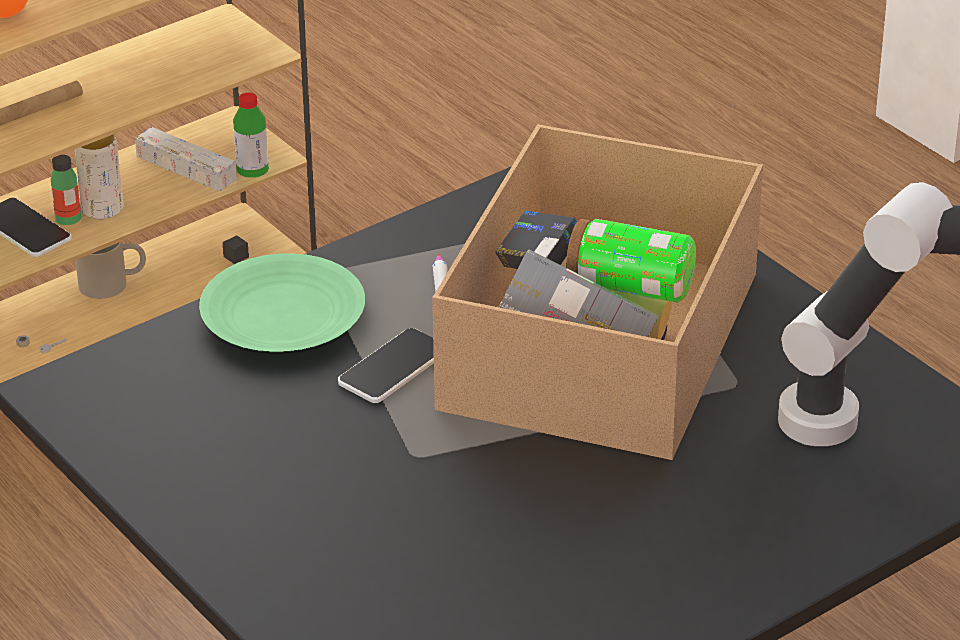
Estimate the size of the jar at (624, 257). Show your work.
True size ≈ 15.5 cm
Endpoints: (568, 247), (693, 271)
Size in pixels = sqrt((693 - 568)^2 + (271 - 247)^2) = 127 px
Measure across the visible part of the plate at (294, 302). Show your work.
True size ≈ 20.9 cm
Endpoints: (200, 302), (364, 302)
Size in pixels = 364 - 200 = 164 px
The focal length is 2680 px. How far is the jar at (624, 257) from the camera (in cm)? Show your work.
Depth = focal length * true size / size in pixels = 2680 * 15.5 / 127 = 327.1 cm
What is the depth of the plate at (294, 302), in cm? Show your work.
Depth = focal length * true size / size in pixels = 2680 * 20.9 / 164 = 341.5 cm
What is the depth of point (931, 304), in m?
4.493
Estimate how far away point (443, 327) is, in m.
3.189
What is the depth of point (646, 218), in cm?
349.2
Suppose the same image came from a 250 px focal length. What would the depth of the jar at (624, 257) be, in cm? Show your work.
Depth = focal length * true size / size in pixels = 250 * 15.5 / 127 = 30.5 cm
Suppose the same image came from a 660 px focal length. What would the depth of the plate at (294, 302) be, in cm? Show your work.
Depth = focal length * true size / size in pixels = 660 * 20.9 / 164 = 84.1 cm
